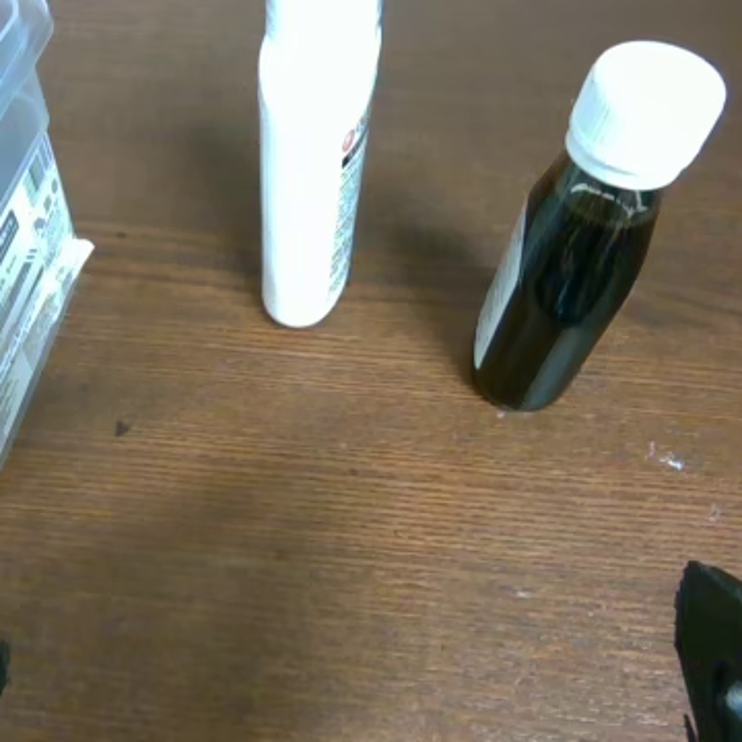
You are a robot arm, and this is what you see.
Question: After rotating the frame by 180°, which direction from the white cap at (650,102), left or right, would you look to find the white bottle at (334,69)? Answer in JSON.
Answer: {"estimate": "right"}

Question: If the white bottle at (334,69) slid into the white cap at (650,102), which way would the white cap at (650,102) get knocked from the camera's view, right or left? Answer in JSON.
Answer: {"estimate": "right"}

